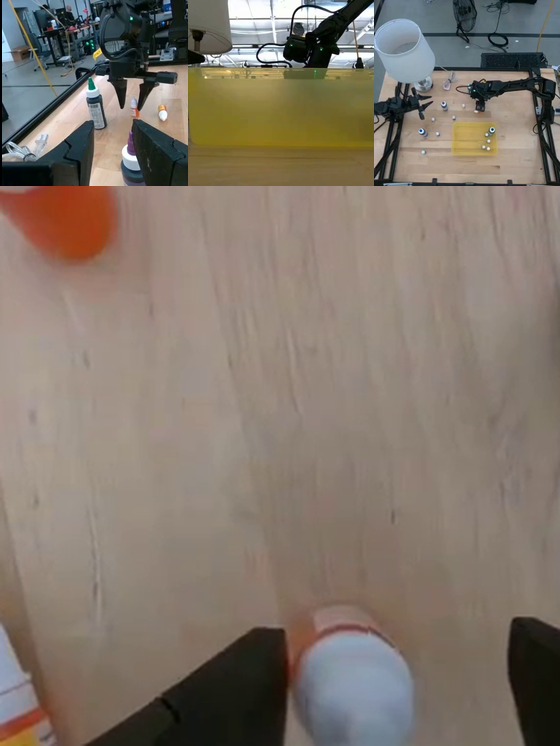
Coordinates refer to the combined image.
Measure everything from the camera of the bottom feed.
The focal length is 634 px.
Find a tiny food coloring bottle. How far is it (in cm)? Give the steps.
Location: (353, 698)
Endpoints: (295, 694), (411, 676)
Size in pixels = √((411 - 295)² + (694 - 676)²) = 117 px
True size ≈ 1.7 cm
Distance = focal length × true size / size in pixels = 634 × 1.7 / 117 = 9.2 cm
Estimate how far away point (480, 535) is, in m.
0.124
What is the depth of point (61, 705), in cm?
11.9
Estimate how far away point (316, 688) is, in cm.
8.8
